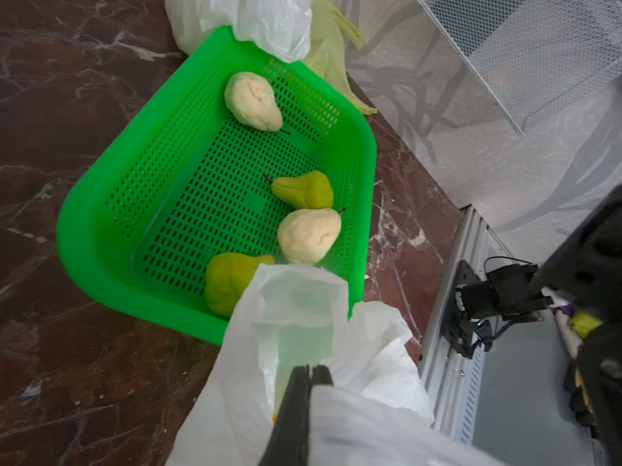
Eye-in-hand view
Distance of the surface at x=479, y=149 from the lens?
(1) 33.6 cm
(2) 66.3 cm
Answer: 2
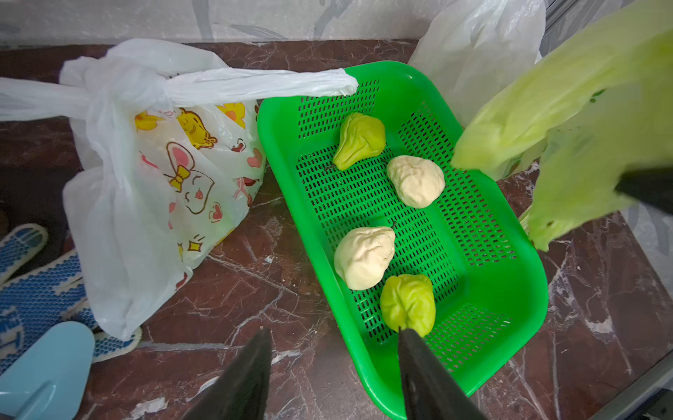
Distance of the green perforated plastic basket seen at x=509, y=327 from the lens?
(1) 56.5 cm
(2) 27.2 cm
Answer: 2
